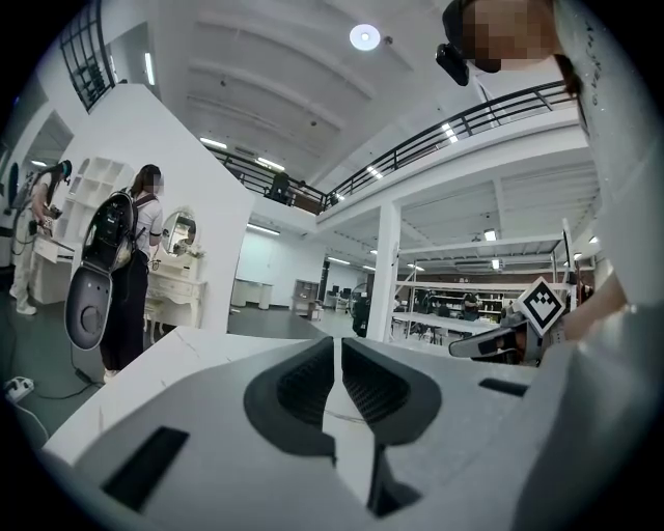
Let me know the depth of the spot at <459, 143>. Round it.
Roughly 1.30 meters from the viewpoint.
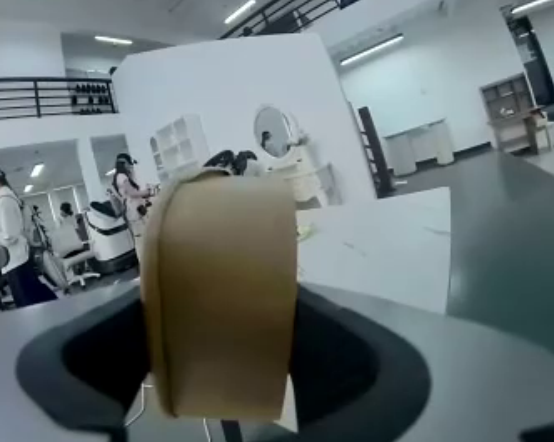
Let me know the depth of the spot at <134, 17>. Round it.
Roughly 4.16 meters from the viewpoint.
